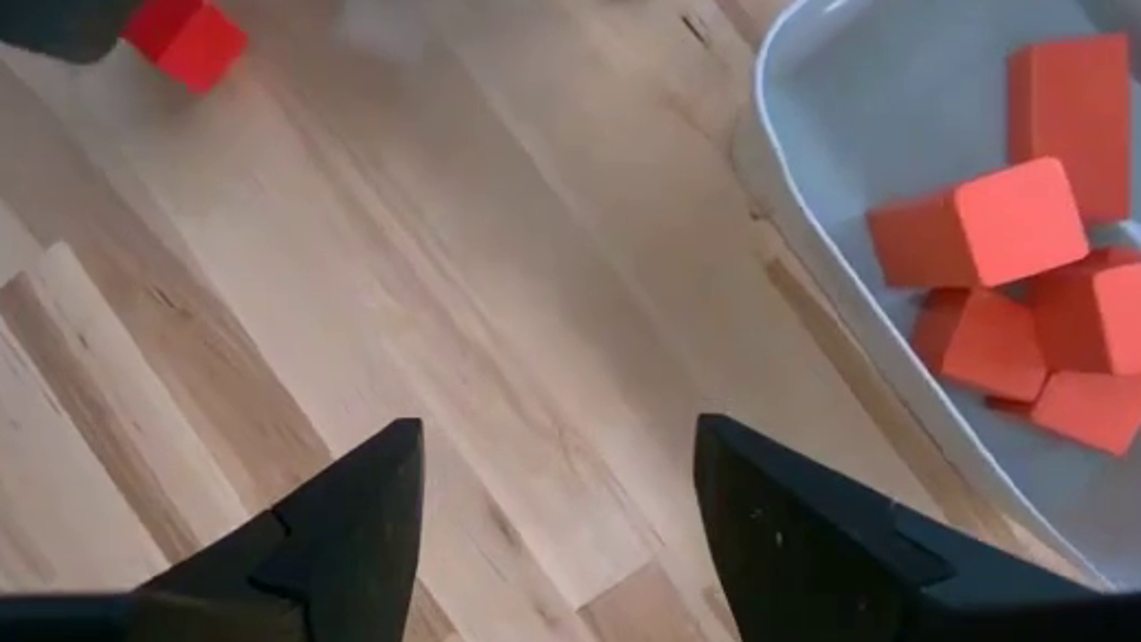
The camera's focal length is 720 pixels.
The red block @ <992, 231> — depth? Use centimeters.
The red block @ <992, 231> is at a depth of 19.6 centimeters.

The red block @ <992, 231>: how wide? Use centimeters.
A grasp on the red block @ <992, 231> requires a jaw opening of about 2.9 centimeters.

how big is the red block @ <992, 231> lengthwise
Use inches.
Tip to tip, the red block @ <992, 231> measures about 2.5 inches.

